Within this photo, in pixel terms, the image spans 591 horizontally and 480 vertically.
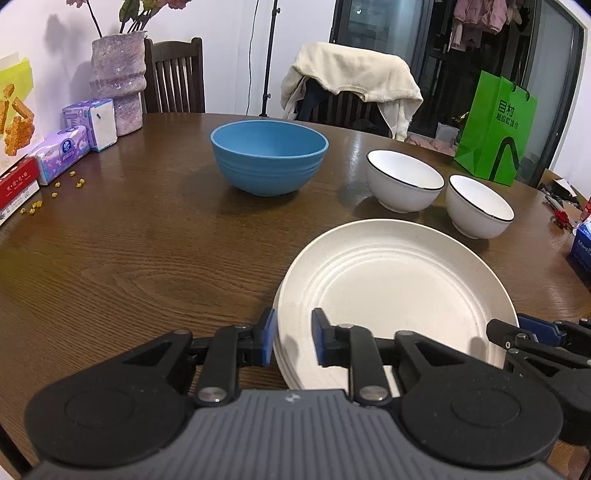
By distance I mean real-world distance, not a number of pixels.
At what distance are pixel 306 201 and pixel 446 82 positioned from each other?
155.39 inches

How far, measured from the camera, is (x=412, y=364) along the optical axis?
2.84 inches

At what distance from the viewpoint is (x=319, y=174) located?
0.42 meters

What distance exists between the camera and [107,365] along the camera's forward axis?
6.0 cm

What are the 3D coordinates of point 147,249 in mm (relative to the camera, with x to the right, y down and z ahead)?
(-149, 3, 254)

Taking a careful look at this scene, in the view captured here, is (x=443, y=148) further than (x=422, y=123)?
No

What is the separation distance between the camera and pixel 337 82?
1.15 metres

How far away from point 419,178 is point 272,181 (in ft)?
0.74

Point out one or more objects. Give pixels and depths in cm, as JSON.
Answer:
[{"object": "blue bowl", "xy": [269, 162], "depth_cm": 27.8}, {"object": "tissue packs", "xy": [64, 153], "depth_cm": 34.7}, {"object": "round wooden table", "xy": [147, 236], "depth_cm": 26.8}]

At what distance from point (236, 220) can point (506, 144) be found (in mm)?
676

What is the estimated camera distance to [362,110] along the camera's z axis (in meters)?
1.25

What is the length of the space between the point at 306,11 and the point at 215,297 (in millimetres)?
1845

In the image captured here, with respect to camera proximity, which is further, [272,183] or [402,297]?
[272,183]

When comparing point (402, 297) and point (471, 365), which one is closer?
point (471, 365)

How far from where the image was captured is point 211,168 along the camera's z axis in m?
0.40

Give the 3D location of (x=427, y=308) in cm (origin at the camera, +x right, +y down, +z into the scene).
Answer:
(11.3, 5.2, 21.2)

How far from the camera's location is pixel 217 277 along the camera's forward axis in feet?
0.79

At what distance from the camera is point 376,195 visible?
35.2cm
